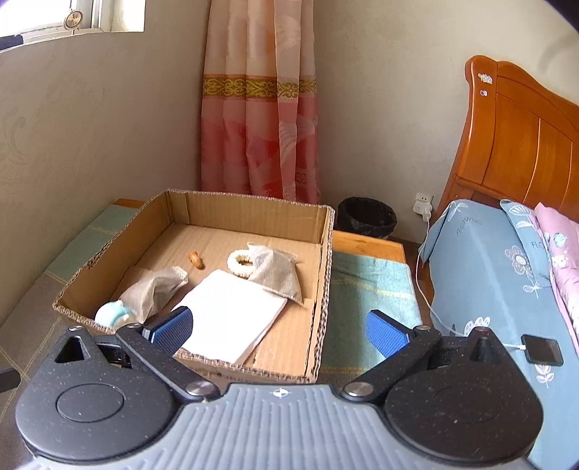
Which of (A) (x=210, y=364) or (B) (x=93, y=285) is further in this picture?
(B) (x=93, y=285)

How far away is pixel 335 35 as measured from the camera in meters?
0.809

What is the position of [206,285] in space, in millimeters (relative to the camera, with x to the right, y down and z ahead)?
(-86, 43, 302)

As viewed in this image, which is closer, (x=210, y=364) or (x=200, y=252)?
(x=210, y=364)

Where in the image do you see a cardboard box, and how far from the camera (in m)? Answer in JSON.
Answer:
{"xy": [324, 289], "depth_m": 0.238}

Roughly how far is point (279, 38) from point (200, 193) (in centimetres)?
55.2

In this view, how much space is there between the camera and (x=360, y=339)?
0.927 feet

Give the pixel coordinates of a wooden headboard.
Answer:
(521,145)

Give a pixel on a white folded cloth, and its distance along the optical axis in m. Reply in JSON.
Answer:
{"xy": [227, 316], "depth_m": 0.270}

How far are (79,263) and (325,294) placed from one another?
37.8 centimetres

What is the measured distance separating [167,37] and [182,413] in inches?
28.73

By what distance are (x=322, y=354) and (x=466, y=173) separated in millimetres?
955

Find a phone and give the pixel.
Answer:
(543, 349)

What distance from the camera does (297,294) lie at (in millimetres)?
294

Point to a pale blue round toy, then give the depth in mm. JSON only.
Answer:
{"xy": [110, 315], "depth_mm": 217}

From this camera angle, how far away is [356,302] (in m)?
0.326

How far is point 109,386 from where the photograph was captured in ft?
0.161

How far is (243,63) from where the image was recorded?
2.056 feet

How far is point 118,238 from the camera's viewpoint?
0.290 m

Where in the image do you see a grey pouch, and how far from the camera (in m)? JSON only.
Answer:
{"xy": [276, 273], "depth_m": 0.297}

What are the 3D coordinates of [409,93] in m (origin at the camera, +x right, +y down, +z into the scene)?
(0.524, -0.633, 0.876)

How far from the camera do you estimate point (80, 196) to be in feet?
1.282

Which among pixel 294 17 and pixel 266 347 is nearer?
pixel 266 347
